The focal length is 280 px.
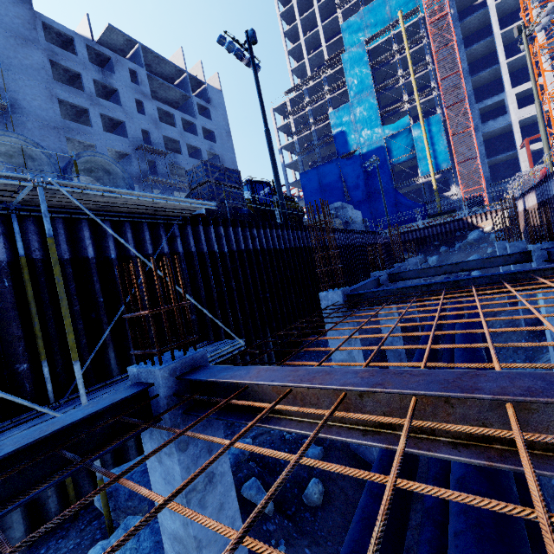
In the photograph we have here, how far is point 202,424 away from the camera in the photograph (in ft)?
9.83

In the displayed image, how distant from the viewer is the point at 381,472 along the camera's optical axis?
4516 millimetres

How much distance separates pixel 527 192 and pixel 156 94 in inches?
1890

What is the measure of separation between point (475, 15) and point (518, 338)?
49.7 metres

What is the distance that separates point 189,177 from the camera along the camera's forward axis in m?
11.9

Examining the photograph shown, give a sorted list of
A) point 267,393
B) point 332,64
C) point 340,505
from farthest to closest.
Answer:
1. point 332,64
2. point 340,505
3. point 267,393

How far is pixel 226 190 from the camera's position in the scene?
12094 millimetres

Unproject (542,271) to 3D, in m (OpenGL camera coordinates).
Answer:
(4.82, 0.10, -5.03)

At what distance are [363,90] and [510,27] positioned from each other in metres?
19.0

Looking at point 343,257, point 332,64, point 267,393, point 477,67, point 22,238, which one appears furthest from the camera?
point 332,64

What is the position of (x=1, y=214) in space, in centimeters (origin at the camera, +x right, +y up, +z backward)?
(-530, 121, -533)

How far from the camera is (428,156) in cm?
4141

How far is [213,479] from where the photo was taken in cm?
299

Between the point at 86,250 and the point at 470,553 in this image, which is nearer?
the point at 470,553

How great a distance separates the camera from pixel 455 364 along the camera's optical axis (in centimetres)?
215

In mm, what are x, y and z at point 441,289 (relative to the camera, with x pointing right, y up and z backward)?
(3405, -261, -5750)

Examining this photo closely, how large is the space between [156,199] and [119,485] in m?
5.53

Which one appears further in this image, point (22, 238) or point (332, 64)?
point (332, 64)

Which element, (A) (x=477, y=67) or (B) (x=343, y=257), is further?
(A) (x=477, y=67)

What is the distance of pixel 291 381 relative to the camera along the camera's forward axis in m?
2.10

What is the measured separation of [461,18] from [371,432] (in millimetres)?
63742

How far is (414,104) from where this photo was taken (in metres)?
43.8

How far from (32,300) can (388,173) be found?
49.0 meters
